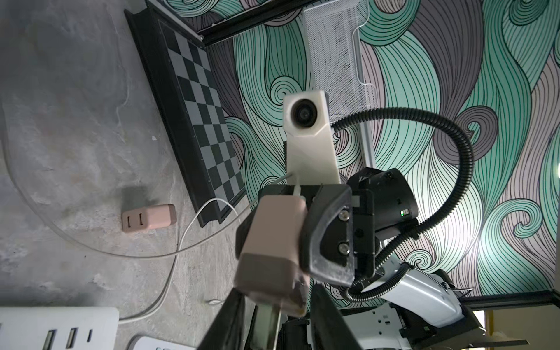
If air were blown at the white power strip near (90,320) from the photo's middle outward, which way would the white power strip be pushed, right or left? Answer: Left.
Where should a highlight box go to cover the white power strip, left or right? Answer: Left.
